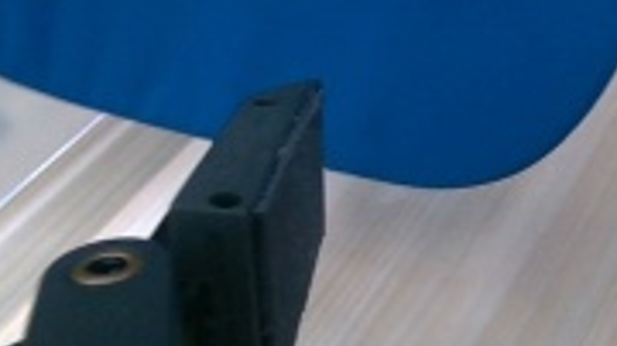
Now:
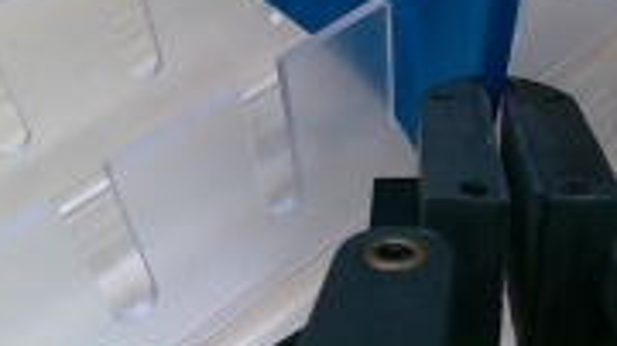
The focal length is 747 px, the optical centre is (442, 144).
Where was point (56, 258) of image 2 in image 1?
out of view
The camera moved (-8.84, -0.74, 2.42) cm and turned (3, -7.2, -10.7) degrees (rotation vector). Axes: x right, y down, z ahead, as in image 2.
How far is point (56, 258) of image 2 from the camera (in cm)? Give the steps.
In image 1: out of view, so can't triangulate
Estimated depth ≈ 13.4 cm
